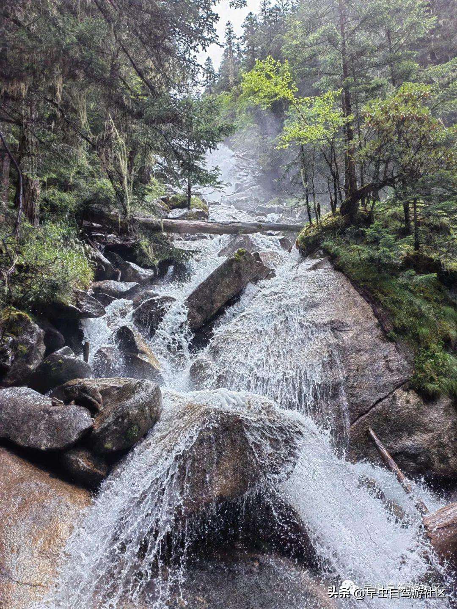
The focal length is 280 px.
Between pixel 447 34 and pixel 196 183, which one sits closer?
pixel 196 183

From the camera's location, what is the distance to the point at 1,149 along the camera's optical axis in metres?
6.46

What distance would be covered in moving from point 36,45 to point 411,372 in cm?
911

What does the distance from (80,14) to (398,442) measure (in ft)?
33.7

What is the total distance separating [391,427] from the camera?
5.15 meters

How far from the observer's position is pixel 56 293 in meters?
6.41

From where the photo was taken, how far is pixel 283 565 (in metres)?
3.53

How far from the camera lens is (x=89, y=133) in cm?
734

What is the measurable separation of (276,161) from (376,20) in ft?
80.5

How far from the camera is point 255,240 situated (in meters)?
13.7

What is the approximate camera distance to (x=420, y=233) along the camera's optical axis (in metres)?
7.39

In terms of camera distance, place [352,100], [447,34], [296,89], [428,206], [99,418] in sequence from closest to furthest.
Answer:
[99,418]
[428,206]
[296,89]
[352,100]
[447,34]

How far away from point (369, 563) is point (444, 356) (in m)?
3.98

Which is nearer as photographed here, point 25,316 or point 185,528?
point 185,528

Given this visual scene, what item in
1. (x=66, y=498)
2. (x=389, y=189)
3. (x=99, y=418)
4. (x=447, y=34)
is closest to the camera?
(x=66, y=498)

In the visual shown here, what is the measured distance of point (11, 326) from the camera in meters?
5.23

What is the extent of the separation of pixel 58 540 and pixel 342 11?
1452 cm

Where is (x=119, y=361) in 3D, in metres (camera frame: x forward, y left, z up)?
(7.56, 2.93, -1.52)

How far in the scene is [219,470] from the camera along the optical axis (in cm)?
382

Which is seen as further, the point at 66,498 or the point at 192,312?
the point at 192,312

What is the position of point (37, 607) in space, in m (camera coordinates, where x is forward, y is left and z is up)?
(2.76, 1.88, -2.97)

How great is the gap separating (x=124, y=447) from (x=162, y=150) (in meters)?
6.35

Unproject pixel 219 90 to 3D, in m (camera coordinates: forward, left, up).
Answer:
(29.23, 0.90, 22.25)
